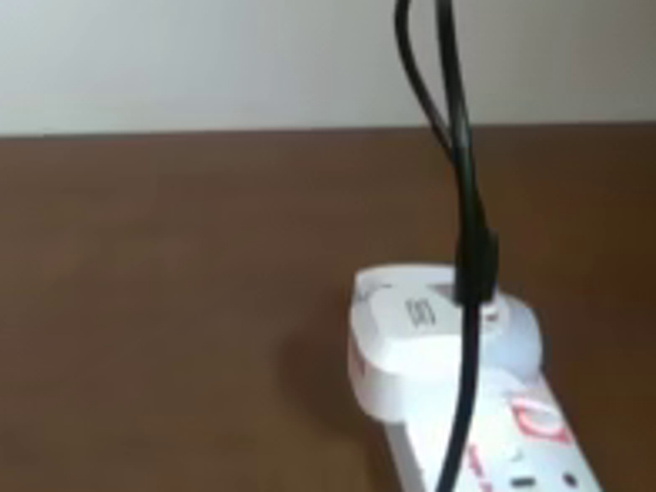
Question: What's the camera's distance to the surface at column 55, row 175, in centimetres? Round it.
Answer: Roughly 60 centimetres.

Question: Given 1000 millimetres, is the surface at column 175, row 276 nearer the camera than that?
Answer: yes

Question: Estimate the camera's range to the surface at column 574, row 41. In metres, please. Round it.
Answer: That's 0.68 metres.

